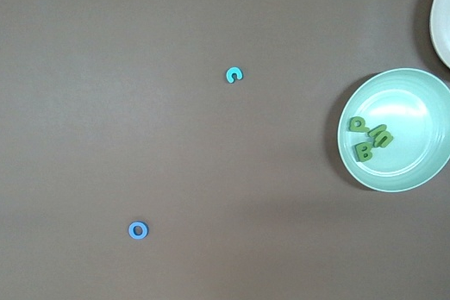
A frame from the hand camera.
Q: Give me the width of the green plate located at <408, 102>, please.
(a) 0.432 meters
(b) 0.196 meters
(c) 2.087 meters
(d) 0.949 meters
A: b
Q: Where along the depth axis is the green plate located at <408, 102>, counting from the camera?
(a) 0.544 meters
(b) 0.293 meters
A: a
